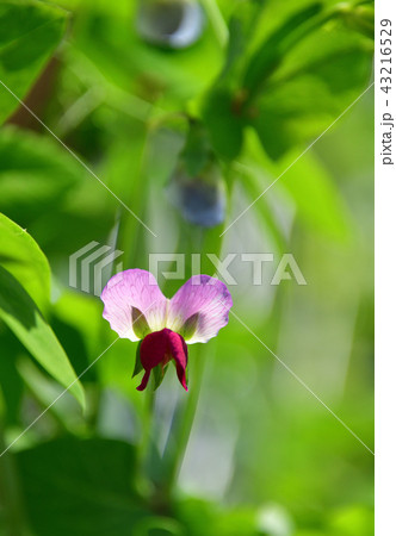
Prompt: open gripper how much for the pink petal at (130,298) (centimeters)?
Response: Around 1.3 centimeters, I'd say.

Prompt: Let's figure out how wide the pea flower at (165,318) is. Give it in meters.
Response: I'd estimate 0.027 meters.

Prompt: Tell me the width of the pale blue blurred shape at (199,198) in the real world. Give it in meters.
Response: About 0.017 meters across.

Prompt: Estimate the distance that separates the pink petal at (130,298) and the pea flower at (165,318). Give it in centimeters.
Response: They're about 1.3 centimeters apart.

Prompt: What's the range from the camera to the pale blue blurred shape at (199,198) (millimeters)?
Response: Roughly 312 millimeters from the viewpoint.

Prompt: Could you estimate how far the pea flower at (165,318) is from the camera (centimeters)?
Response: The pea flower at (165,318) sits about 26.4 centimeters away.

